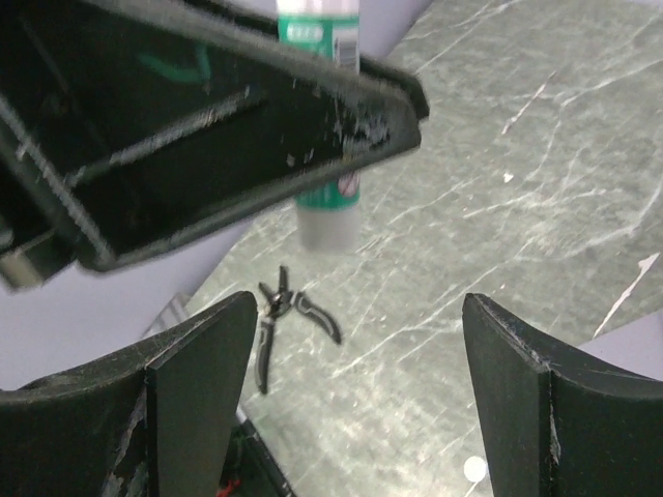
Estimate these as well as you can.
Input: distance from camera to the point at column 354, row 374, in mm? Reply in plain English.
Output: 524 mm or so.
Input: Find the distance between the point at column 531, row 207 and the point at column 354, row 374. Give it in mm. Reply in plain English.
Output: Roughly 277 mm.
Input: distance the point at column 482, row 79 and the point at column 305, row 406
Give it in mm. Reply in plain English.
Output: Around 487 mm, point to point.
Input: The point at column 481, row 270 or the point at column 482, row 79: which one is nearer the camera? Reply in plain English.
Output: The point at column 481, row 270 sits closer.
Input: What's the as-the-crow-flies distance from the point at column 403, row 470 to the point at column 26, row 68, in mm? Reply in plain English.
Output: ~455 mm
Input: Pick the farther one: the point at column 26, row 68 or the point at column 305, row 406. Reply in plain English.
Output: The point at column 305, row 406 is the more distant one.
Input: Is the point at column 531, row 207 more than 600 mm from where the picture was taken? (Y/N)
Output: N.
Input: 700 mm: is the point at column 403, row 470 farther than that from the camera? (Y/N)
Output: N.
